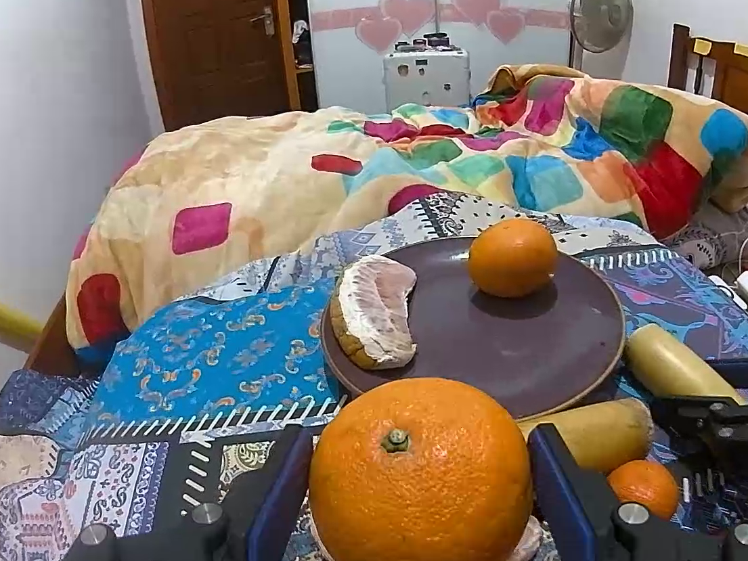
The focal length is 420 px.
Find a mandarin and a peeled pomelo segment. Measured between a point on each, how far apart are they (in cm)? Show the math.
Mandarin: pixel (512, 257), depth ≈ 26.5 cm
Peeled pomelo segment: pixel (374, 318), depth ≈ 24.8 cm
Difference in the image plane ≈ 9.6 cm
Depth difference = 26.5 - 24.8 = 1.7 cm
Distance = √(difference in the image plane² + depth difference²) = √(9.6² + 1.7²) = 9.7 cm
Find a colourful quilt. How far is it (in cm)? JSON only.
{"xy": [489, 166], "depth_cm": 59.2}
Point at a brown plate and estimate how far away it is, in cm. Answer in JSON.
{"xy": [529, 355], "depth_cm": 24.8}
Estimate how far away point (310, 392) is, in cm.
24.5
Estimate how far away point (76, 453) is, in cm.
20.8
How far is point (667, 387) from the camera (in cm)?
20.0
